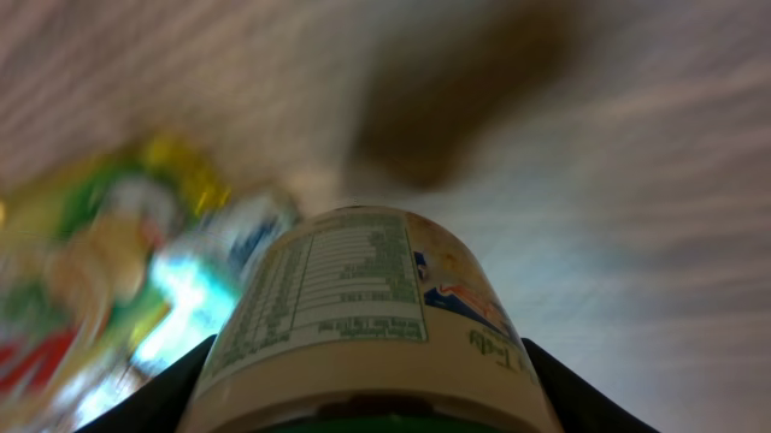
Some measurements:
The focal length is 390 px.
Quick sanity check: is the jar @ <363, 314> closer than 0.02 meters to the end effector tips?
no
